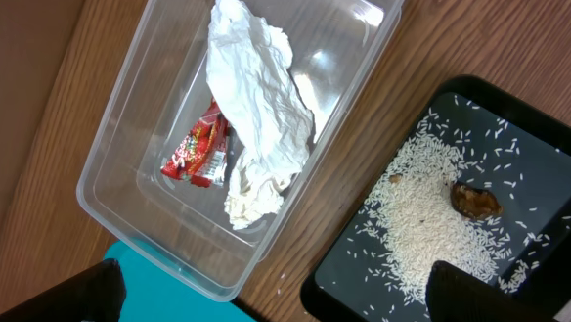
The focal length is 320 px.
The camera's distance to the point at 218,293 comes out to 275 mm.
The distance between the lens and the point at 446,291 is 86 mm.
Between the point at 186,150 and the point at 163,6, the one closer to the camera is the point at 163,6.
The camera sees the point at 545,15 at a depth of 288 mm.
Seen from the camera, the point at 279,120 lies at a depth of 296 mm.
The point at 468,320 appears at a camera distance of 78 mm.
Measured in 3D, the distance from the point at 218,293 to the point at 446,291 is 229 mm.
